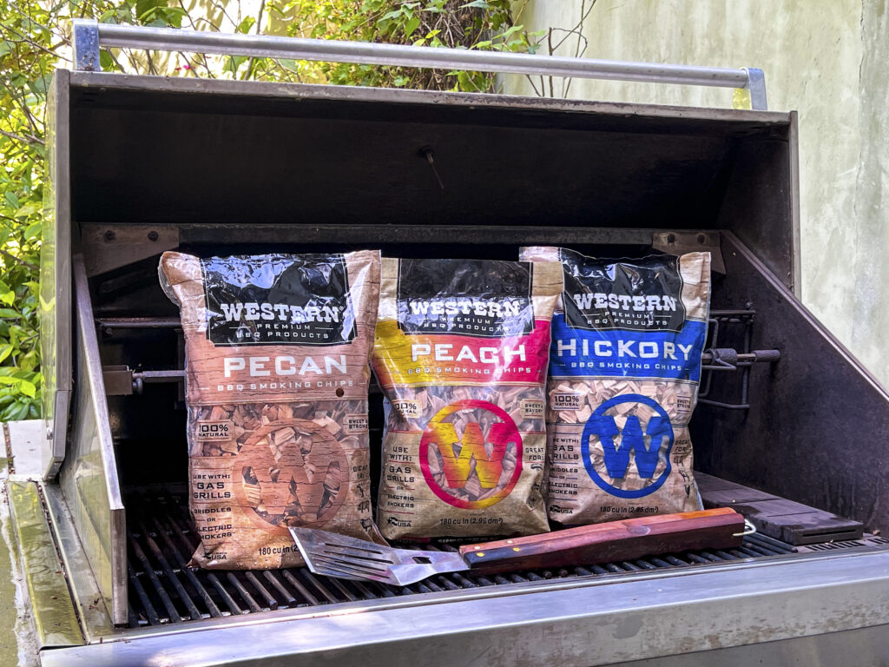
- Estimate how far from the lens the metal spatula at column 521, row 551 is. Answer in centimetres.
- 128.2 centimetres from the camera.
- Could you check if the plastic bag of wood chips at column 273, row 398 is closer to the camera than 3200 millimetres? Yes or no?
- Yes
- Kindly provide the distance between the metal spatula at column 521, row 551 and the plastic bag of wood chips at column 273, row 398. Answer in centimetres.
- I'd say 28.0 centimetres.
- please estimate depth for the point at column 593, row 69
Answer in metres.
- Looks like 1.486 metres.
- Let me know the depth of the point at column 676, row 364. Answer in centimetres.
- 146.4 centimetres from the camera.
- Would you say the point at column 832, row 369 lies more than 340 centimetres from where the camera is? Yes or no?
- No
